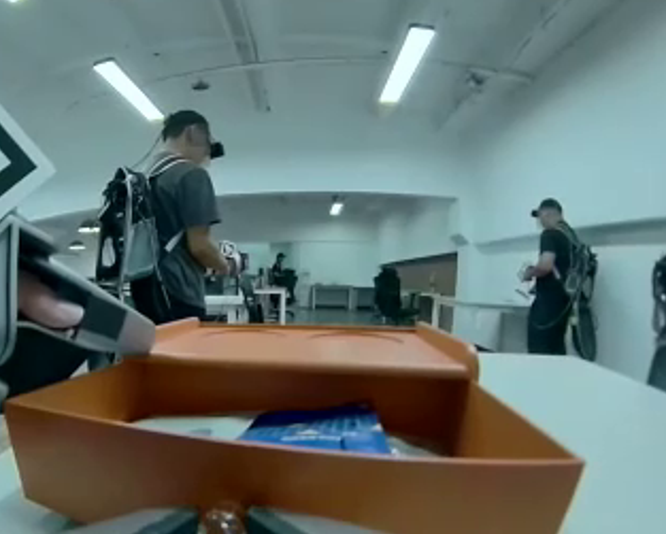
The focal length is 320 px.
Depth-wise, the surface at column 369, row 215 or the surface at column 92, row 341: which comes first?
the surface at column 92, row 341

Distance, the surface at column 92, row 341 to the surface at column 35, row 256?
0.05 meters

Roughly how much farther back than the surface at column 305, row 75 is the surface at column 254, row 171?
0.63 meters

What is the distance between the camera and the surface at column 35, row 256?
0.11 meters

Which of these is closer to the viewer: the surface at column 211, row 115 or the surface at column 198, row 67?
the surface at column 198, row 67

